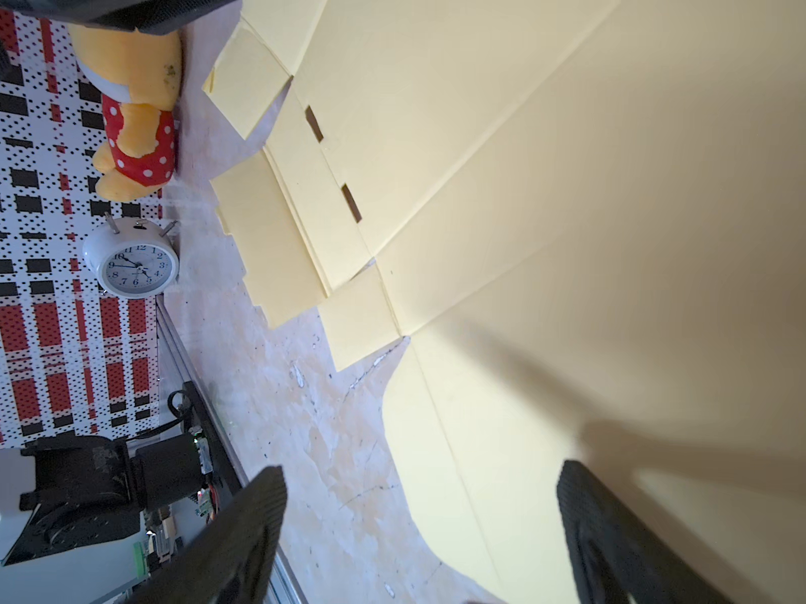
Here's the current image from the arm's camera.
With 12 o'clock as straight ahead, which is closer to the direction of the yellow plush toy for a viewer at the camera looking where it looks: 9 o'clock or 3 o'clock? 9 o'clock.
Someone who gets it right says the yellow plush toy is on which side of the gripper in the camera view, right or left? Left.
